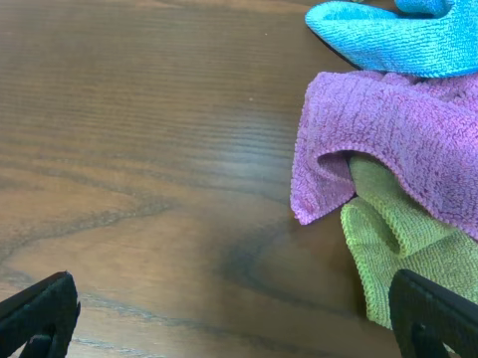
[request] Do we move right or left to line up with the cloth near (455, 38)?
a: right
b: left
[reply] a
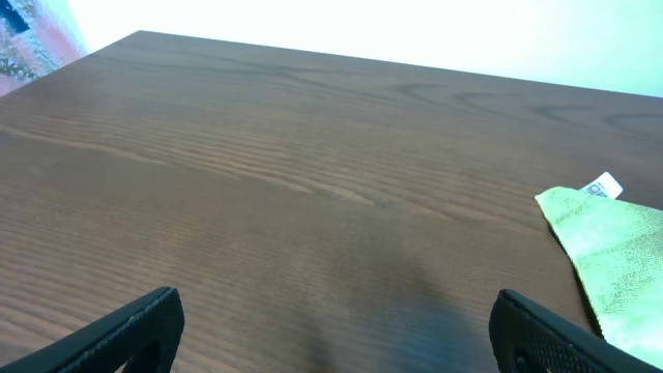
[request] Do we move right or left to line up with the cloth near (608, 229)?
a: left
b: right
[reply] b
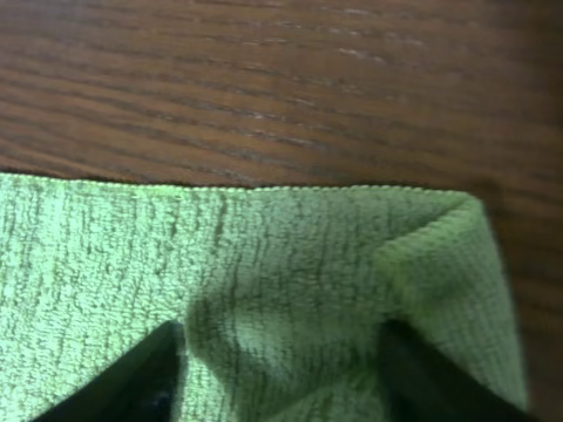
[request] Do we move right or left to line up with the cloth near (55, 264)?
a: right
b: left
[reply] b
